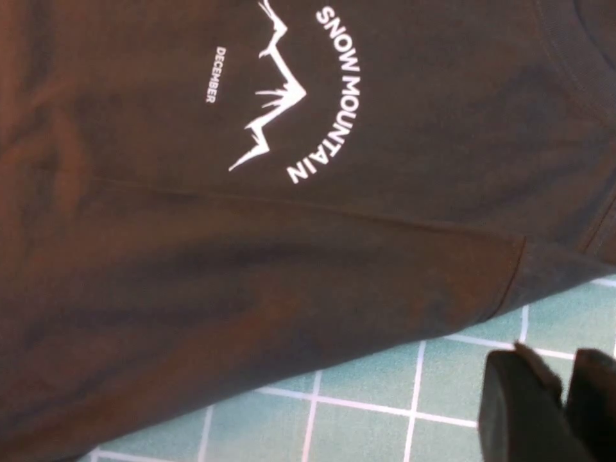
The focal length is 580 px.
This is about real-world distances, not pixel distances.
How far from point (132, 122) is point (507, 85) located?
190 millimetres

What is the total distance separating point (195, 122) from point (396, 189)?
0.105 m

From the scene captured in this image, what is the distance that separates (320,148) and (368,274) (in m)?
0.068

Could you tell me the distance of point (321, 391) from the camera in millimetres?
280

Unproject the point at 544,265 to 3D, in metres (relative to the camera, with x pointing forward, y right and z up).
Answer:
(0.282, 0.116, -0.017)

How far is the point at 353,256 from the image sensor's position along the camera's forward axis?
0.931 feet

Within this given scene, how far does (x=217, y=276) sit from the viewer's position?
0.282 metres

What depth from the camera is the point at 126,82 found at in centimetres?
29.3

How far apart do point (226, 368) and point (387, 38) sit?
0.605 ft

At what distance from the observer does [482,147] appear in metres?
0.295

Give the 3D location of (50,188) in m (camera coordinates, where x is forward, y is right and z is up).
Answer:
(0.284, -0.122, 0.020)

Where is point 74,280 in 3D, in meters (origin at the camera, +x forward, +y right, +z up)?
(0.281, -0.110, -0.024)

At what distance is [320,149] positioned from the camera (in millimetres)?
292

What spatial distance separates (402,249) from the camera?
0.285m

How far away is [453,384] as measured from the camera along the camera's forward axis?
282 mm

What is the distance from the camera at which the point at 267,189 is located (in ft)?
0.947

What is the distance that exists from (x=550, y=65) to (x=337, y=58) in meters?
0.111
